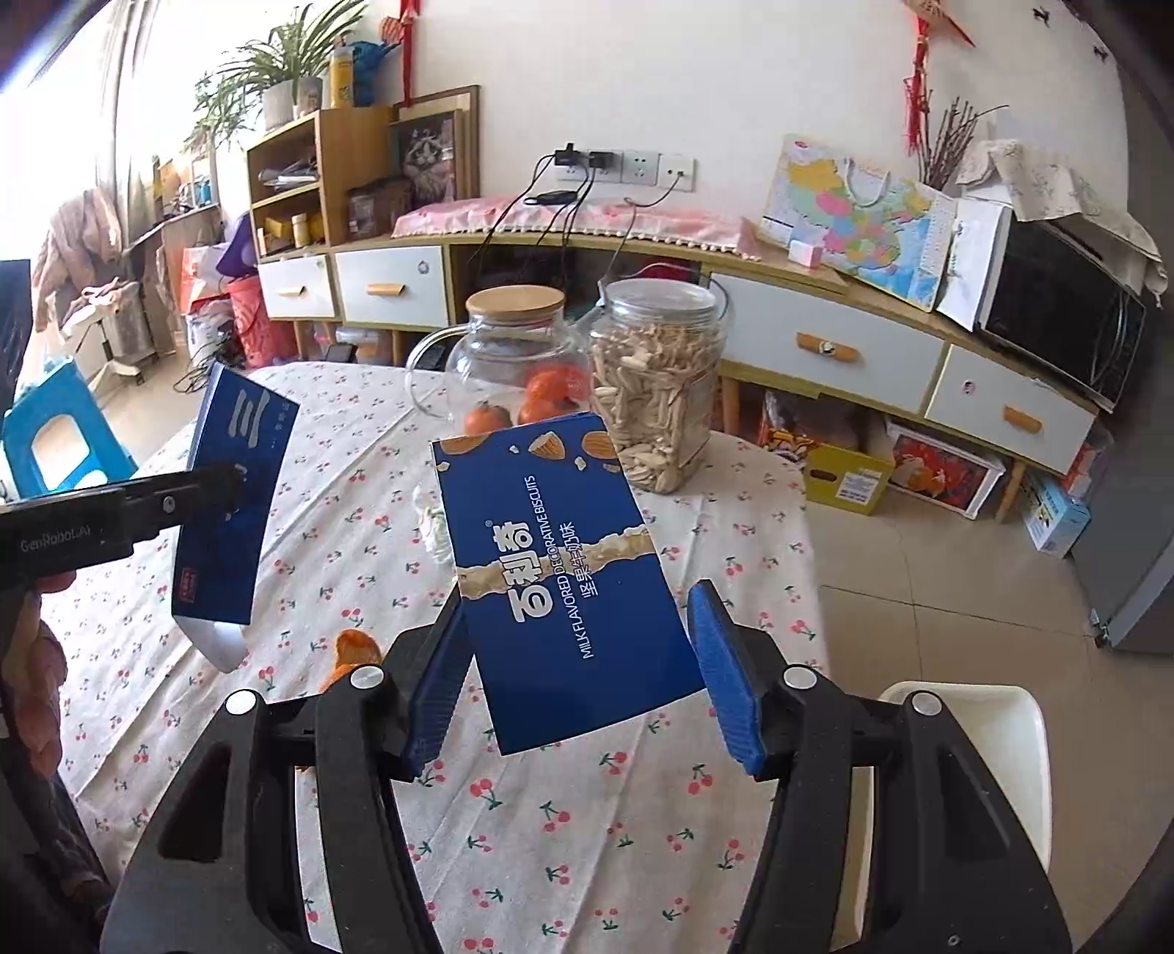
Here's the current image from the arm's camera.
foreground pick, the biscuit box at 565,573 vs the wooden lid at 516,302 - the biscuit box
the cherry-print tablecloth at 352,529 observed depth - 31.9 cm
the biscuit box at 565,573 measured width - 5.2 cm
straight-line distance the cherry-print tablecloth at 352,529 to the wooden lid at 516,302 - 22.7 cm
